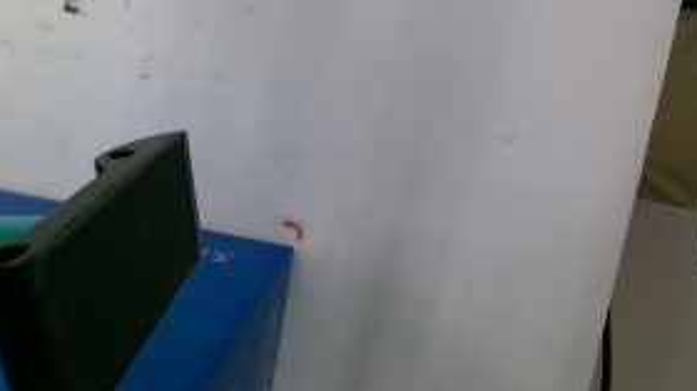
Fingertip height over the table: 12 centimeters
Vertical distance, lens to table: 24 centimeters
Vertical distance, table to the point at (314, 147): 0 centimeters
